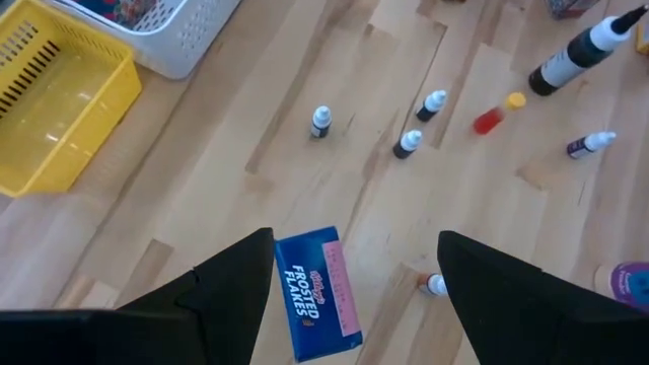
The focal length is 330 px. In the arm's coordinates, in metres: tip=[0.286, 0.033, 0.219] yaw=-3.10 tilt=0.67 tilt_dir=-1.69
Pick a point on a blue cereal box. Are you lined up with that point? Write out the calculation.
Blue cereal box: at (316, 294)
Spot straight below the gripper: (325, 265)
Gap right in the image: about -0.006 m
Gap up in the image: about -0.017 m
Image right, in the arm's axes = (cos(yaw), sin(yaw)) = (cos(-3.10), sin(-3.10)) = (-0.999, -0.042)
Image up, in the arm's axes = (-sin(yaw), cos(yaw)) = (0.042, -0.999)
Move = gap right * image right + gap up * image up = -0.006 * (-0.999, -0.042) + (-0.017) * (0.042, -0.999) = (0.005, 0.017) m
Goal = tip + move = (0.286, 0.033) + (0.005, 0.017) = (0.291, 0.050) m
Distance to move = sqrt(0.005^2 + 0.017^2) = 0.018 m
Lined up (within 0.02 m)? 0.018 < 0.02, so yes
